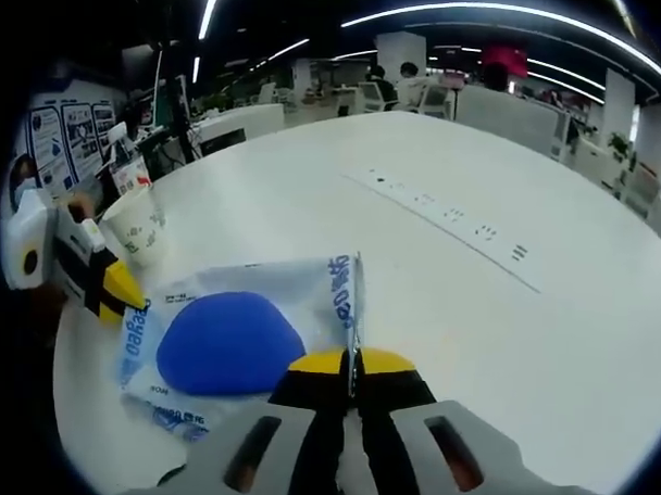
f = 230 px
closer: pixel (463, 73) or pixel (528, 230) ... Pixel (528, 230)
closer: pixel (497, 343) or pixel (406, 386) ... Pixel (406, 386)
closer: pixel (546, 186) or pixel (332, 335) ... Pixel (332, 335)
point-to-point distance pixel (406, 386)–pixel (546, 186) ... 17.9 inches
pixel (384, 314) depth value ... 6.0 inches
